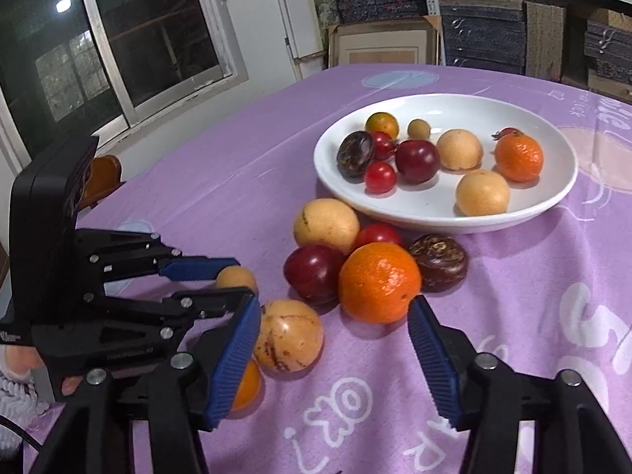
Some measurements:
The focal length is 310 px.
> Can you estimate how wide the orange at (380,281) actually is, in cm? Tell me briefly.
The orange at (380,281) is approximately 4.7 cm in width.
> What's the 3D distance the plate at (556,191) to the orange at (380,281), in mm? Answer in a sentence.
A straight line from the plate at (556,191) to the orange at (380,281) would be 159 mm long.
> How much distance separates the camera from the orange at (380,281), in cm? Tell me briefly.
The orange at (380,281) is at a depth of 15.8 cm.
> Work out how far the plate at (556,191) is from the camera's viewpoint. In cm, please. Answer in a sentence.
From where the picture was taken, the plate at (556,191) is about 18.7 cm away.
